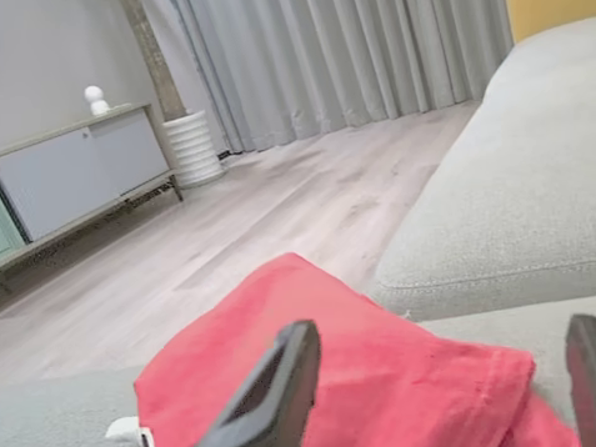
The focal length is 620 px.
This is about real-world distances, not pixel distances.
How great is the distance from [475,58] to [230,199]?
1.625m

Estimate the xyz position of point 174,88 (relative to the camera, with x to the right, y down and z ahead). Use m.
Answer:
(-0.629, -0.707, 3.576)

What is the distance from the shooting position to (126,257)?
247.9 centimetres

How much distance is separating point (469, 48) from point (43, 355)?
270.3 centimetres

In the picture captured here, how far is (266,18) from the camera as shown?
3.844 metres

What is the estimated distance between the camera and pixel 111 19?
3.525m

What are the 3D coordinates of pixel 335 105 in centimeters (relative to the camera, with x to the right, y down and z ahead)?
(23.8, -71.3, 388.0)

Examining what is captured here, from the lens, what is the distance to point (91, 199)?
9.008ft

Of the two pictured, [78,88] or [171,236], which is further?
[78,88]

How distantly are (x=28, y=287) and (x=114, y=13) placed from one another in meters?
1.659

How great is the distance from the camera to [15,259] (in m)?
2.406

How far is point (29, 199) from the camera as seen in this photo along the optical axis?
250.4 centimetres

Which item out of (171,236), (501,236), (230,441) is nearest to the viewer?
(230,441)

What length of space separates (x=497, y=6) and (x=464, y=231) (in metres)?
3.098

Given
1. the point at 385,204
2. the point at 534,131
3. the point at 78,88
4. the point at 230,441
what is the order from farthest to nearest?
1. the point at 78,88
2. the point at 385,204
3. the point at 534,131
4. the point at 230,441

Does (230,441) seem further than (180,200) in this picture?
No

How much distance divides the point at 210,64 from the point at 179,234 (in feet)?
5.740

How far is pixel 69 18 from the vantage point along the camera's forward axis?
10.805ft

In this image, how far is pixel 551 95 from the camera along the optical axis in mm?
1070

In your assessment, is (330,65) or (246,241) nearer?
(246,241)

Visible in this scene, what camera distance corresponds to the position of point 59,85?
3148mm

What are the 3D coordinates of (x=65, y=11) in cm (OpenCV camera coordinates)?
(-105.4, -97.7, 327.6)

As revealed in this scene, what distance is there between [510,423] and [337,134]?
363.6cm
